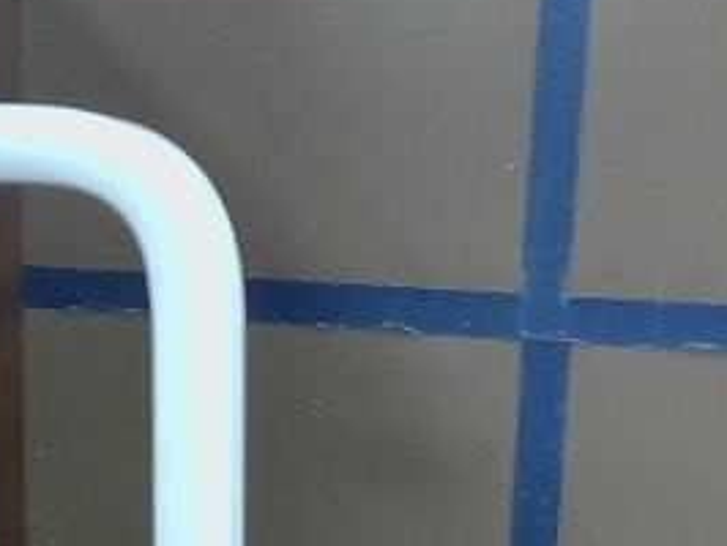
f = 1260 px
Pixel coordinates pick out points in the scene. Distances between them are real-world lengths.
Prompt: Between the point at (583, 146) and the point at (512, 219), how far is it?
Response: 2 centimeters

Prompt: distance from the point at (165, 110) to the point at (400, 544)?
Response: 11 centimeters

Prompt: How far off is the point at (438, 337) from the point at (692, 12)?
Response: 8 centimeters

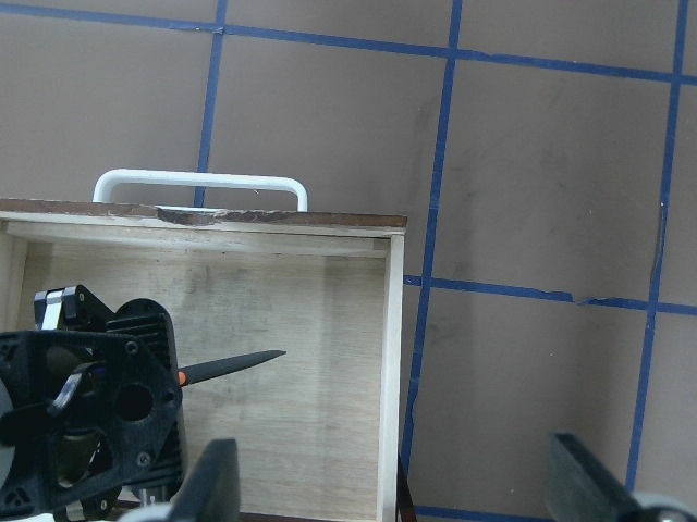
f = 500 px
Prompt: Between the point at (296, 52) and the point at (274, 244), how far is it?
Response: 24 centimeters

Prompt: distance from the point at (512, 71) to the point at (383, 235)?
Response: 27 centimeters

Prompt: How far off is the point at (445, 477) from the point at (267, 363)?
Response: 25 centimeters

